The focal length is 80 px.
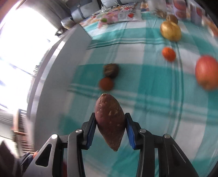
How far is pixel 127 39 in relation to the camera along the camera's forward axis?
0.22 metres

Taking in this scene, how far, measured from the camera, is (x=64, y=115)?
24.0cm

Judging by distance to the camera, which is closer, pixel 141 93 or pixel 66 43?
pixel 141 93

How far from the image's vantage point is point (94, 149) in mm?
159

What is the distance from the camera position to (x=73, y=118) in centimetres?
21.7

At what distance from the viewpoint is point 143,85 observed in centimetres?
15.9

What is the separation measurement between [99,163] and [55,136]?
0.478 feet

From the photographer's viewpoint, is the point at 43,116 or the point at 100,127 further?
the point at 43,116

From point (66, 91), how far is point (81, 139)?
245 millimetres

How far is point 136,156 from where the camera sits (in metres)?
0.12

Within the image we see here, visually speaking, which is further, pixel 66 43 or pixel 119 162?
pixel 66 43

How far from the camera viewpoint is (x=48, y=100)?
214 millimetres

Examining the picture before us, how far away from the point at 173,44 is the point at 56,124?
452 mm

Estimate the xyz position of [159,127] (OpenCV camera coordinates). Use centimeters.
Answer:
(8.6, 6.0, 12.0)

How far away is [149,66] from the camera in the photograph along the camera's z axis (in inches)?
6.46

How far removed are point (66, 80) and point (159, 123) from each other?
292 mm

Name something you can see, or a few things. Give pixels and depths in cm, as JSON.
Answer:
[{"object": "teal plaid blanket", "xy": [149, 95], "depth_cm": 14.7}]

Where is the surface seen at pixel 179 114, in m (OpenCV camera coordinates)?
(0.123, 0.037, 0.109)
